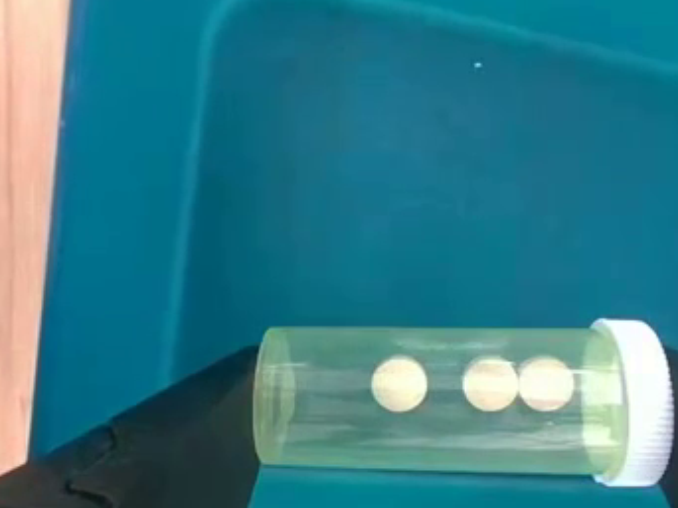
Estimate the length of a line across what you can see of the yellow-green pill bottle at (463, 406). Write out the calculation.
Actual size ≈ 2.2 cm
Edge pixels: (463, 329), (463, 473)
Size in pixels = 473 − 329 = 144 px
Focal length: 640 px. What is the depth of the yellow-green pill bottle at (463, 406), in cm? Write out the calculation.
Depth = focal length × actual size / size in pixels = 640 × 2.2 / 144 = 9.8 cm
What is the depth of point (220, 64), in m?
0.135
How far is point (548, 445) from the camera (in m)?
0.096
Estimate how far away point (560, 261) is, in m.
0.158
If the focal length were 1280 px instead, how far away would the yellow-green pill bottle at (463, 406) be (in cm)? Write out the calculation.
Depth = focal length × actual size / size in pixels = 1280 × 2.2 / 144 = 19.6 cm
